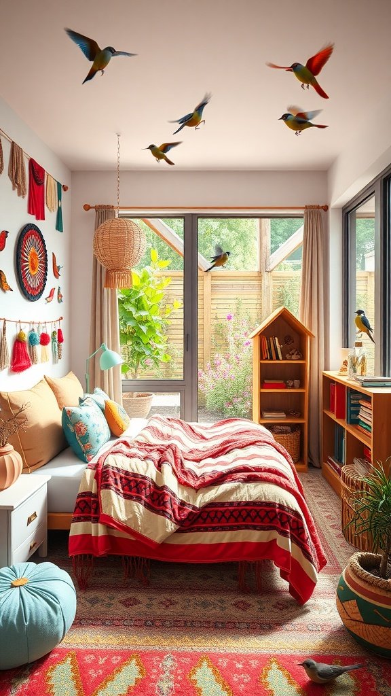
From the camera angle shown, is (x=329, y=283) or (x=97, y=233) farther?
(x=329, y=283)

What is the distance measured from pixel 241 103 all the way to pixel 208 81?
1.24 feet

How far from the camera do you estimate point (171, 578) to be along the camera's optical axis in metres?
2.72

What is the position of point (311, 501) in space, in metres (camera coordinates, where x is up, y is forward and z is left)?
(-1.21, 3.91, -0.91)

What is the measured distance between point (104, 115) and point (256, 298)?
7.55 ft

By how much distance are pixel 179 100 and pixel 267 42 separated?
2.81 ft

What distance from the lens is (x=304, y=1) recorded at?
7.61ft

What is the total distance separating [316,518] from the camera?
3570 mm

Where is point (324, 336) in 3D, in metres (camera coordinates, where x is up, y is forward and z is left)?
(0.12, 4.95, -1.29)

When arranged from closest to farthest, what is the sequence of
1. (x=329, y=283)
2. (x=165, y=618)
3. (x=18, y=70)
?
(x=165, y=618) < (x=18, y=70) < (x=329, y=283)

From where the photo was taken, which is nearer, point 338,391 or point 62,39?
point 62,39

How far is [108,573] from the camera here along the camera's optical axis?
108 inches

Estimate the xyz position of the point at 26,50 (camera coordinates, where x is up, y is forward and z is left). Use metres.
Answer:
(1.64, 2.74, 0.94)

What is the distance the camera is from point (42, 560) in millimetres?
2881

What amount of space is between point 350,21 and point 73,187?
315cm

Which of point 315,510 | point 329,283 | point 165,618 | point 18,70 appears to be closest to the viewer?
point 165,618

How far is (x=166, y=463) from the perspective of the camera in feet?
9.15

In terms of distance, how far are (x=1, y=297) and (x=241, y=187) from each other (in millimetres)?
2651

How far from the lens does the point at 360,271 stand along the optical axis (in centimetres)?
436

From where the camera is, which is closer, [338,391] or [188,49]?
[188,49]

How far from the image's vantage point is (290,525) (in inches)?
97.8

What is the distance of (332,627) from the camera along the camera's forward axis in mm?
2273

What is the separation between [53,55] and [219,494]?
2.59m
